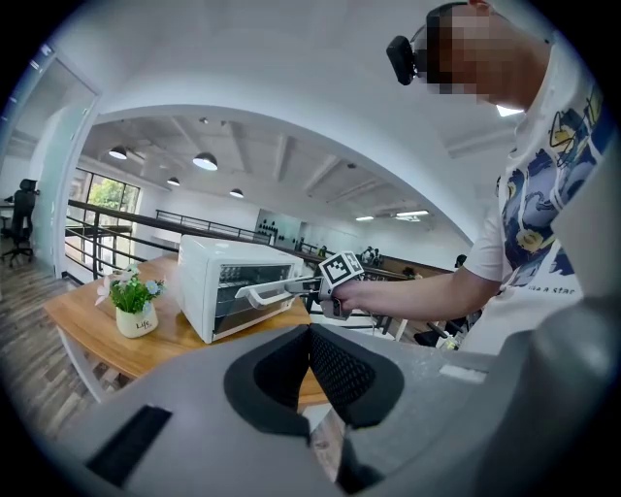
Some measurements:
Prompt: Taking 5 ft as the threshold, is the surface at [293, 149] beyond it from the camera? Answer yes or no.
Response: Yes.

Prompt: Which would the camera see as farther away: the surface at [323, 290] or the surface at [309, 237]?
Response: That's the surface at [309, 237].

Prompt: For this photo, is the surface at [217, 208] or the surface at [409, 158] closer to the camera?
Response: The surface at [409, 158] sits closer.

Prompt: Distance, the surface at [293, 149] to the surface at [217, 326]?
Response: Around 14.2 ft.

